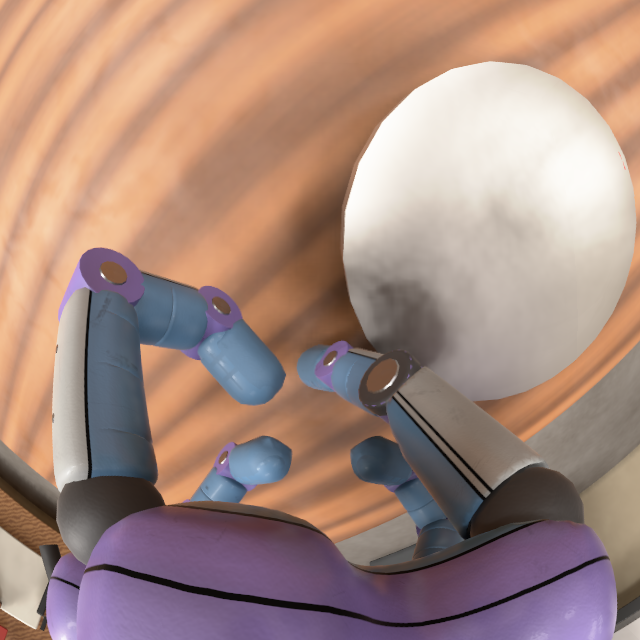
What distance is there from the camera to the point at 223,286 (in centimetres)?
15.7

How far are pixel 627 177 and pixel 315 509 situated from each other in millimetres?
311

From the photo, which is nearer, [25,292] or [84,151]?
[84,151]

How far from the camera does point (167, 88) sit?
0.370ft

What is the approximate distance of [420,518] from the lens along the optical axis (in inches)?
5.39

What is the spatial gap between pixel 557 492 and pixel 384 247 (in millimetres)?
95

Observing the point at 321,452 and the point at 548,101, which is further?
the point at 321,452

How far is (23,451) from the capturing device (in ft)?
0.769

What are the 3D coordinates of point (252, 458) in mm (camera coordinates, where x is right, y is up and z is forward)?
(-29, -59, 130)

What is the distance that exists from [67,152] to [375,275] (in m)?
0.170

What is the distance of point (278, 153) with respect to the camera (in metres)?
0.130

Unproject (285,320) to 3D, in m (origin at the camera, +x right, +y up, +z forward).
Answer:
(-0.017, 0.000, 0.166)

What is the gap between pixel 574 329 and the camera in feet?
0.423

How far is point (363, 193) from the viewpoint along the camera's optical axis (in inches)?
4.29

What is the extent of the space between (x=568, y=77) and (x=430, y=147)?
11.6 centimetres

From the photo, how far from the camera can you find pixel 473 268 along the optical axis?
0.381 ft

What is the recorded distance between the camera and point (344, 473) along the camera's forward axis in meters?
0.221

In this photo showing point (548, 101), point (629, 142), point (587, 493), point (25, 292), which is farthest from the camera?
point (587, 493)

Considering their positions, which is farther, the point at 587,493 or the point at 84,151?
the point at 587,493

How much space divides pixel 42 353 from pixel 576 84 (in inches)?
14.82

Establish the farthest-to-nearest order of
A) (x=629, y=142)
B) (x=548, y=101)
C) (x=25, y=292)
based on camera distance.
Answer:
1. (x=25, y=292)
2. (x=629, y=142)
3. (x=548, y=101)

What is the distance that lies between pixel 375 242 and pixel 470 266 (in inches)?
1.51

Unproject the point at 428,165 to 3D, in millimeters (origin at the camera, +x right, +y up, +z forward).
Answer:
(37, 53, 100)
